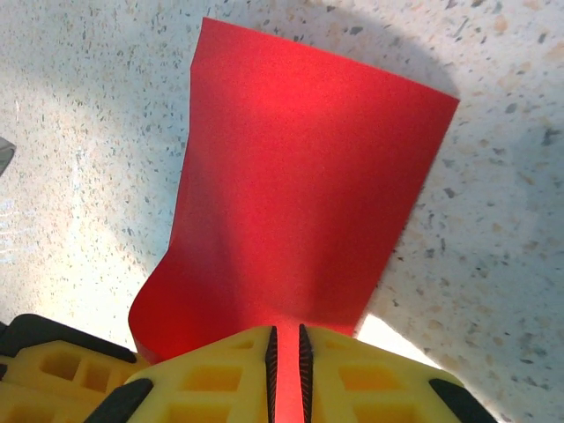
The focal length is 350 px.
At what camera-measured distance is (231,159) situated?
128 mm

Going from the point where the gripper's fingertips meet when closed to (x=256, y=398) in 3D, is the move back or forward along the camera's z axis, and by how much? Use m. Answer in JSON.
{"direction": "back", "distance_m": 0.035}

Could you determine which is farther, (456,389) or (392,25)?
(392,25)

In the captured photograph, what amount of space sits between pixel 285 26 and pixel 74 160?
18.0cm

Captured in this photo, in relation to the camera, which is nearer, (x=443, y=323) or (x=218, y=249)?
(x=443, y=323)

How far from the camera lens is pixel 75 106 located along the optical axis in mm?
215

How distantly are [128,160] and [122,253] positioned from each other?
5.3 centimetres

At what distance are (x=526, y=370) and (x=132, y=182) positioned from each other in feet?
0.587

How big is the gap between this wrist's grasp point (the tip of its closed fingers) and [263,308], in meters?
0.037

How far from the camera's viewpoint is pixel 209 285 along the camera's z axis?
146 millimetres

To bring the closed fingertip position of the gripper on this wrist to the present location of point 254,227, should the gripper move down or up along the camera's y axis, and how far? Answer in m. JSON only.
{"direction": "up", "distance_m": 0.030}

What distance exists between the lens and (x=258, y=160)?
12.0cm

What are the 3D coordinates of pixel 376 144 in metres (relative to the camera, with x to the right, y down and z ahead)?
(0.026, -0.020, 0.095)

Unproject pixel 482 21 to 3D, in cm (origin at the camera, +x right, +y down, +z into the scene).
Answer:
(4.6, -4.5, 7.9)

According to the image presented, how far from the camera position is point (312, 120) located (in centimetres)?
10.5

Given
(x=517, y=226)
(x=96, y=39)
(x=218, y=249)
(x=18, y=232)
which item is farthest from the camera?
(x=18, y=232)

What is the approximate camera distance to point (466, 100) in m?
0.083

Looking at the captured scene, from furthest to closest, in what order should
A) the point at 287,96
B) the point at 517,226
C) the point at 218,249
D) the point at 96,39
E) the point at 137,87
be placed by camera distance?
the point at 96,39, the point at 137,87, the point at 218,249, the point at 287,96, the point at 517,226

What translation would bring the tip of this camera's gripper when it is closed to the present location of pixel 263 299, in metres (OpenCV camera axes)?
(-0.009, -0.003, 0.035)

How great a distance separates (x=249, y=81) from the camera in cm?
11.8

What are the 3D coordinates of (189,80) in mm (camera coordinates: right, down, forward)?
(-40, -57, 145)

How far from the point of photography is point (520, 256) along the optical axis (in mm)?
79

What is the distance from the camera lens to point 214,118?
0.132 metres

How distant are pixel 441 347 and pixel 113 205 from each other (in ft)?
0.591

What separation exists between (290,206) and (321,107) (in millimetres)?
33

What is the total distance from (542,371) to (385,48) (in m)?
0.088
